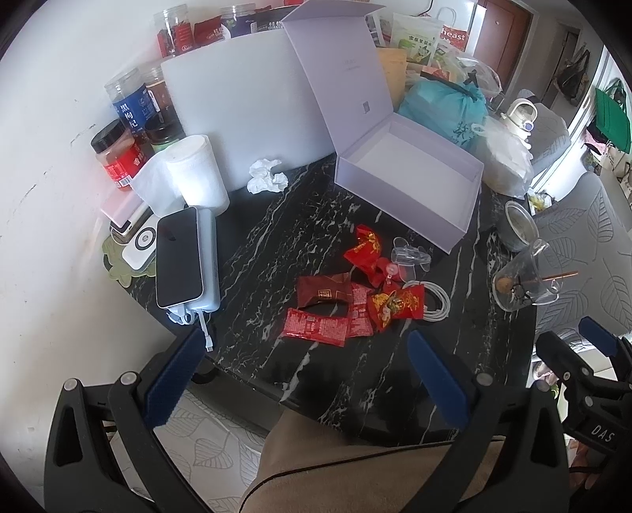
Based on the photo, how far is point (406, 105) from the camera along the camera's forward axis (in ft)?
1.38

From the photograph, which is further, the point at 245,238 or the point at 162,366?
the point at 245,238

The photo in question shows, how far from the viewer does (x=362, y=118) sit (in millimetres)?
360

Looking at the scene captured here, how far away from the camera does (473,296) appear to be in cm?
31.8

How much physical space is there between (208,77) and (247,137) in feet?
0.38

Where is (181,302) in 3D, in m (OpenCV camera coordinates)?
(-0.158, 0.055, 0.261)

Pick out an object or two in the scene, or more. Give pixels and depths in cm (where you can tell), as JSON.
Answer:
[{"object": "black marble table", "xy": [300, 237], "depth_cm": 36.4}, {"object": "crumpled tissue", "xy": [267, 175], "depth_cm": 37.7}, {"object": "coiled white cable", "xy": [430, 300]}, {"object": "tissue roll", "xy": [198, 169], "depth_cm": 27.5}, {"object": "power bank", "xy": [185, 260], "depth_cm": 28.8}]

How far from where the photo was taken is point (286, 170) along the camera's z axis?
1.361 feet

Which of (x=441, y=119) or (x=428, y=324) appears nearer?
(x=428, y=324)

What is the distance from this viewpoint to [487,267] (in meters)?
0.34

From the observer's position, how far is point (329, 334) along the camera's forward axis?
29.1 cm

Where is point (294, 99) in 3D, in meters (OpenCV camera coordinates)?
(-0.025, -0.228, 0.296)

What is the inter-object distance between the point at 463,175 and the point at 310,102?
34.5 centimetres

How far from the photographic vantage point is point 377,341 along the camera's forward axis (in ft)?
0.95

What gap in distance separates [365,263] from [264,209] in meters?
0.18

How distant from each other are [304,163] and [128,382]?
16.93 inches

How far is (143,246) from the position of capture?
0.32 m
